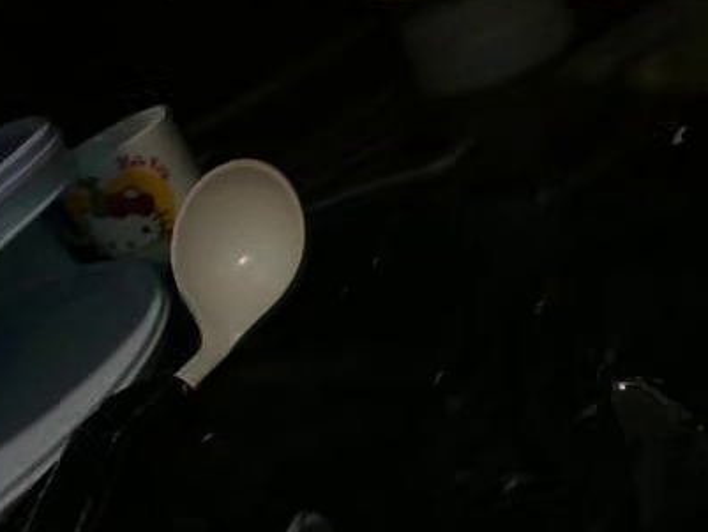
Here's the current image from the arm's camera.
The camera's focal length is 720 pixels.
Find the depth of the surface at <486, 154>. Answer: Roughly 0.40 m
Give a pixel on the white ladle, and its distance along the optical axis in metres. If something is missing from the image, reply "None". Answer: <233, 244>, 0.34 m
